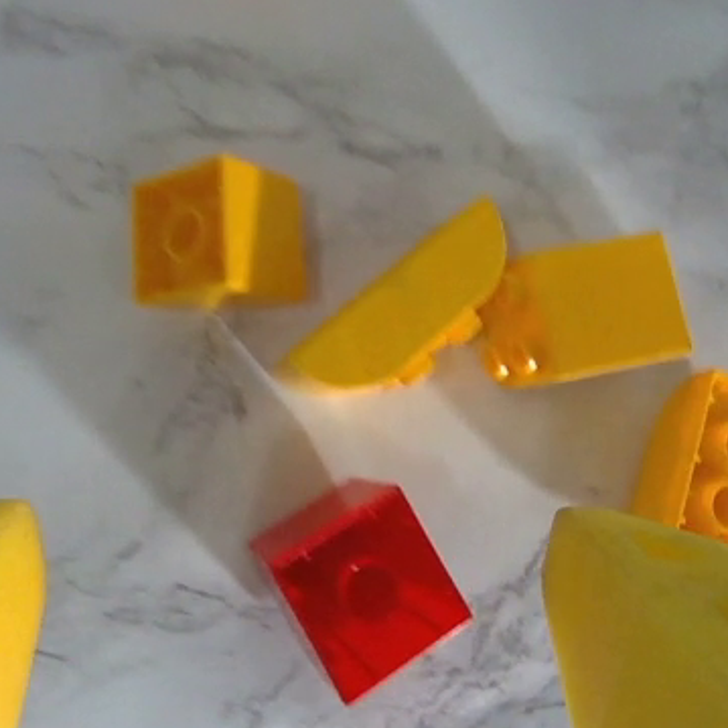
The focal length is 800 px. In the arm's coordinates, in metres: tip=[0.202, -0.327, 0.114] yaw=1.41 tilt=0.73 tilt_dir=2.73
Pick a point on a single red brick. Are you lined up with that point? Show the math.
Single red brick: at (359, 587)
Where the gripper would land if lowered vertically: (204, 491)
Gap right in the picture ≈ 0.028 m
Gap up in the picture ≈ -0.017 m
Picture right, in the arm's axes = (cos(yaw), sin(yaw)) = (cos(1.41), sin(1.41)) = (0.160, 0.987)
Picture up, in the arm's axes = (-sin(yaw), cos(yaw)) = (-0.987, 0.160)
Move = gap right × picture right + gap up × picture up = 0.028 × (0.160, 0.987) + (-0.017) × (-0.987, 0.160) = (0.021, 0.025) m
Goal = tip + move = (0.202, -0.327) + (0.021, 0.025) = (0.223, -0.302) m
Distance to move = √(0.021² + 0.025²) = 0.033 m
Lined up (within 0.02 m)? 0.033 ≥ 0.02, so no
